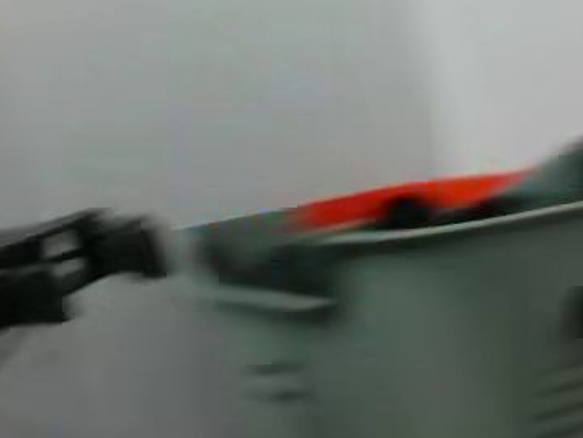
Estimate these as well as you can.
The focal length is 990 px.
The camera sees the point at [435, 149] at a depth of 1007 millimeters.
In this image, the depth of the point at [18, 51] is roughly 835 millimeters.
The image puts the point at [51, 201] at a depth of 852 millimeters.
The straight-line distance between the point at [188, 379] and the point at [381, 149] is 285 millimeters.
